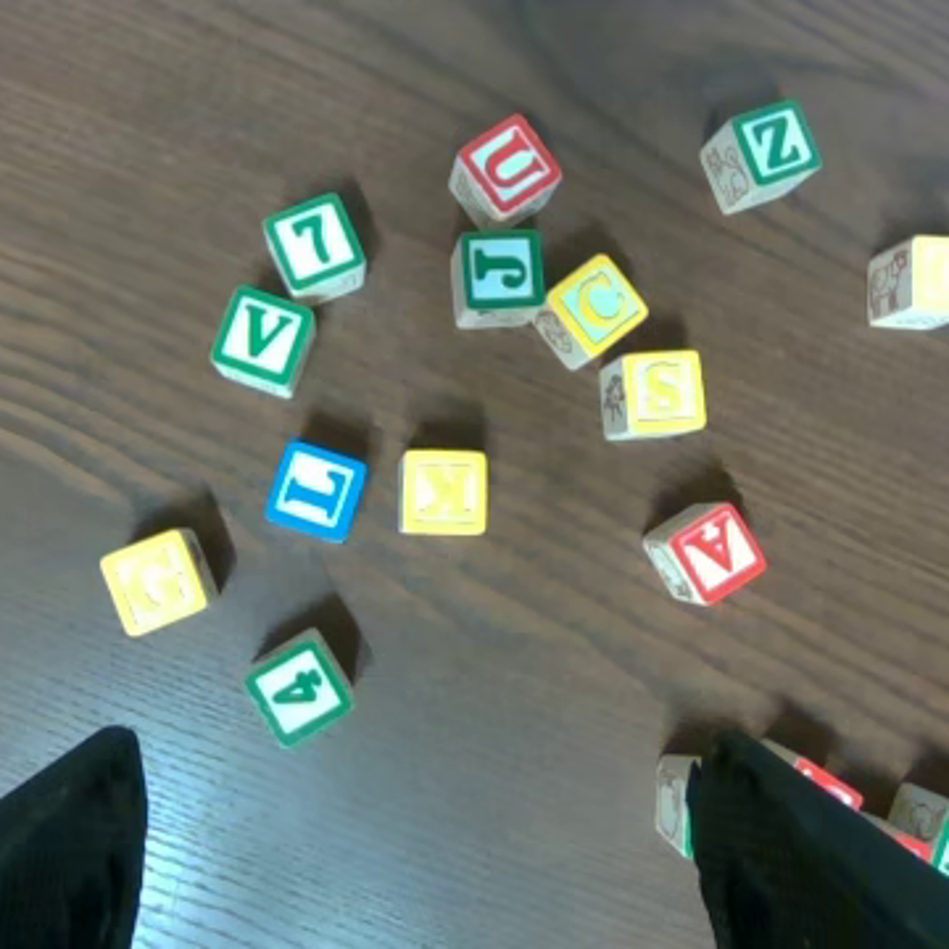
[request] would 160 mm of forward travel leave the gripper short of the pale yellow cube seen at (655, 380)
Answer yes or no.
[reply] Yes.
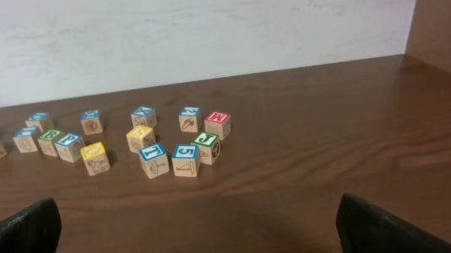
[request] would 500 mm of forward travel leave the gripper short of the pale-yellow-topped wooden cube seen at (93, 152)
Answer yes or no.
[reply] No.
